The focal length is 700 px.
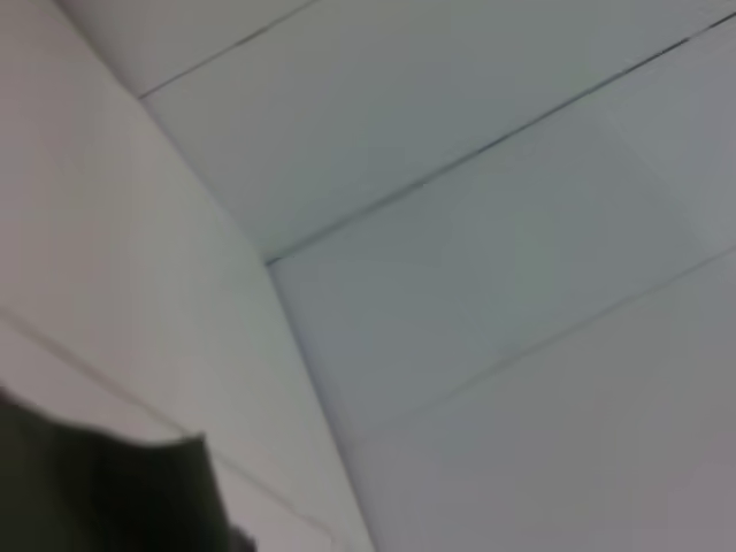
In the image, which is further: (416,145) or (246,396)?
(416,145)

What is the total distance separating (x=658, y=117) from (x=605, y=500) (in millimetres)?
618

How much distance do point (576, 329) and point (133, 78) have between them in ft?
2.210

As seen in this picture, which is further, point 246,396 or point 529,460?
point 529,460

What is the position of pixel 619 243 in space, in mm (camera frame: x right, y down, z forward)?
(376, -55, 1024)

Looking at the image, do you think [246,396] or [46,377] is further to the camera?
[246,396]

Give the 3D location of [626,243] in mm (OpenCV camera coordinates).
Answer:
(385, -54, 1021)

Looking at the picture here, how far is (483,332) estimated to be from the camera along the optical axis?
1013 mm

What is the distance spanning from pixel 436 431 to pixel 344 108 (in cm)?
48.9

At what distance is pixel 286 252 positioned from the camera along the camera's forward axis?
1.202m

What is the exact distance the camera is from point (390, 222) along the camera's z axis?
3.865 ft

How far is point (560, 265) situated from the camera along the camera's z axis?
1.034 m

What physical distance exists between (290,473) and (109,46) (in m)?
0.550

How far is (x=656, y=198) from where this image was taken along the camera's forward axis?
1.045m

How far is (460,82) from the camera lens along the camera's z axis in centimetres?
109.0

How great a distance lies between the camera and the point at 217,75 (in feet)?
3.063

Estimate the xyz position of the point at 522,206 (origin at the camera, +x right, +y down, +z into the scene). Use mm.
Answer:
(257, -118, 1112)

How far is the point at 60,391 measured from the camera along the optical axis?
0.379 metres

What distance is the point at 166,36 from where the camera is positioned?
2.858 feet

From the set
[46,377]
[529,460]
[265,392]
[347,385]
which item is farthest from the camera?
[347,385]

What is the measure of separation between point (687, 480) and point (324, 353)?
51.8 cm

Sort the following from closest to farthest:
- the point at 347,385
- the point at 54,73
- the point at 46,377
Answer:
the point at 46,377, the point at 54,73, the point at 347,385

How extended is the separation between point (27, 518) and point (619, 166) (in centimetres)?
100.5
